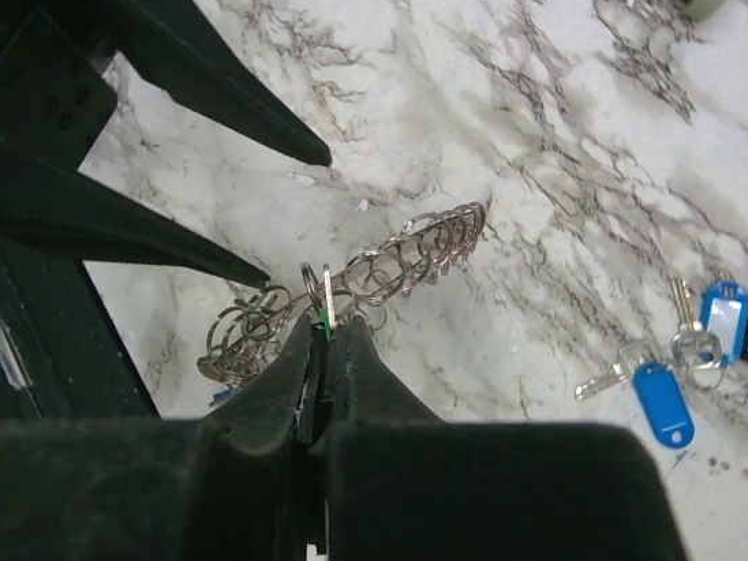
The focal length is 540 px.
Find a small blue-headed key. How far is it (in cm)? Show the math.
Position in the image: (659, 393)
Edges: (647, 363), (681, 447)
Apparent span = sqrt((681 - 647)^2 + (447 - 363)^2) = 91 px
Real span ≈ 4.9 cm
Depth = focal length * real span / apparent span = 540 * 4.9 / 91 = 29.1 cm
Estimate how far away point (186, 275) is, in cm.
34.3
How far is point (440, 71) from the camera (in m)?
0.352
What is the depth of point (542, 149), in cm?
33.6
